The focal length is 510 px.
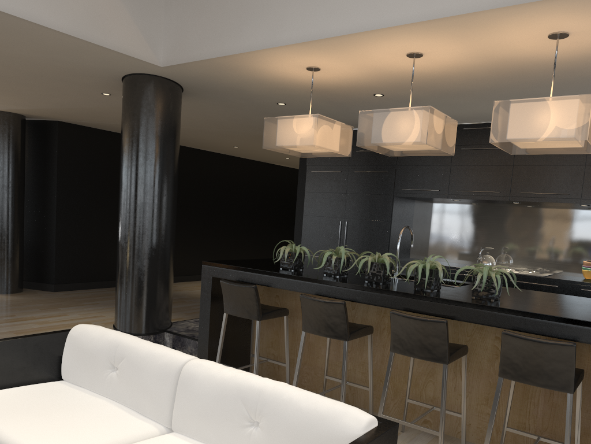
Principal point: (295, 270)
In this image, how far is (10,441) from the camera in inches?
81.8

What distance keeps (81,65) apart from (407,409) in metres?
4.13

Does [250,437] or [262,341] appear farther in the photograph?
[262,341]

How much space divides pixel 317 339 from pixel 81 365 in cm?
208

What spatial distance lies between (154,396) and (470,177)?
4.84 m

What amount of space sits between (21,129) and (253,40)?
545 cm

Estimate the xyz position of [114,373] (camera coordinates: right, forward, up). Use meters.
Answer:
(-0.94, 2.65, -0.53)

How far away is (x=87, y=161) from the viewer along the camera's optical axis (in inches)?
335

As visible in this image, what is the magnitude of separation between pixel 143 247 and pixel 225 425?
127 inches

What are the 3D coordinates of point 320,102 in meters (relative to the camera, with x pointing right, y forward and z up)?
(0.27, 5.47, 1.81)

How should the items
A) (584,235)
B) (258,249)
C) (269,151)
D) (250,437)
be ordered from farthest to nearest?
(258,249) → (269,151) → (584,235) → (250,437)

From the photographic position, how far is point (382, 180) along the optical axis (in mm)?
6700

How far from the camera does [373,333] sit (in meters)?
4.04

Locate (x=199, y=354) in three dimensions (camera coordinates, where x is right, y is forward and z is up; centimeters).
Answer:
(-83, 440, -72)

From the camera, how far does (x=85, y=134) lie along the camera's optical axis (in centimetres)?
843

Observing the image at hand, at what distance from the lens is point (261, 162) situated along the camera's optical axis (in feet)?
39.5

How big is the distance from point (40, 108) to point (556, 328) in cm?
711

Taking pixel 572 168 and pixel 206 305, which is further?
pixel 572 168

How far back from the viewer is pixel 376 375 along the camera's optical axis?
404cm

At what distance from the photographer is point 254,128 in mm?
7480

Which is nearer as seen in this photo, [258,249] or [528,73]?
[528,73]

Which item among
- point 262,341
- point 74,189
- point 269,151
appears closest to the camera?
point 262,341

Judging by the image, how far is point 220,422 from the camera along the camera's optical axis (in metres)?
2.17
